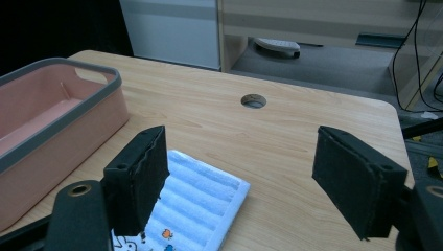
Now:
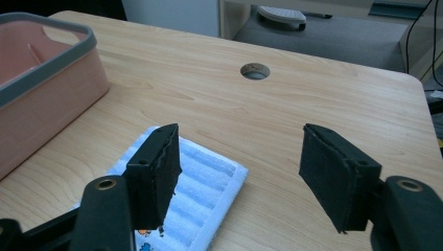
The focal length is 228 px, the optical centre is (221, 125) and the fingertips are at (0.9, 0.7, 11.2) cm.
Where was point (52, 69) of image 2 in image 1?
[89, 105]
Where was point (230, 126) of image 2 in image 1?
[233, 148]
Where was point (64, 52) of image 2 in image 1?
[98, 91]
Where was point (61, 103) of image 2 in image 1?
[92, 131]
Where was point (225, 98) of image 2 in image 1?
[228, 125]
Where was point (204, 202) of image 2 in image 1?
[215, 211]
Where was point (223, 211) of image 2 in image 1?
[230, 218]
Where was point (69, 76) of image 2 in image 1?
[100, 110]
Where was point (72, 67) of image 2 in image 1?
[103, 102]
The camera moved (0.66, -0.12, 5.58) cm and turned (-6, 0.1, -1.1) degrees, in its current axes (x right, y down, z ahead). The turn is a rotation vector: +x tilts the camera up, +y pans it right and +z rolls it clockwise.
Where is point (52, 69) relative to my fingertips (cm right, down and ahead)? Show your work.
In image 1: (89, 105)
Lens distortion: small
Without the rotation = (89, 105) rotated by (6, -0.1, 1.1) degrees = (87, 78)
Disparity in x = 87 - 52 = 35 px
Pixels from centre = 87 - 221 = -134 px
Depth = (focal length * move right - pixels from centre * move ahead) / disparity = (228 * 0.66 - (-134) * 5.58) / 35 = (150.48 - (-747.72)) / 35 = 898.2 / 35 = 25.7 cm
Right of the camera: about -19.2 cm
Down from the camera: about -6.4 cm
Offset = (right, down, depth) - fingertips = (-19.2, -6.4, 25.7) - (0.9, 0.7, 11.2) = (-20.1, -7.1, 14.5) cm
Between the fingers? no
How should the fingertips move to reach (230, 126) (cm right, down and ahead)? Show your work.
In image 1: (233, 148)
Lens distortion: small
Without the rotation = (233, 148) rotated by (6, -0.1, 1.1) degrees = (232, 124)
Disparity in x = 232 - 230 = 2 px, too small to triangulate
Depth by eye: about 29.7 cm
Right of the camera = (x - centre x) * depth / focal length = (230 - 221) * 29.7 / 228 = 1.2 cm
Down from the camera = (y - centre y) * depth / focal length = (126 - 125) * 29.7 / 228 = 0.1 cm
Offset = (right, down, depth) - fingertips = (1.2, 0.1, 29.7) - (0.9, 0.7, 11.2) = (0.3, -0.6, 18.5) cm
Between the fingers? no
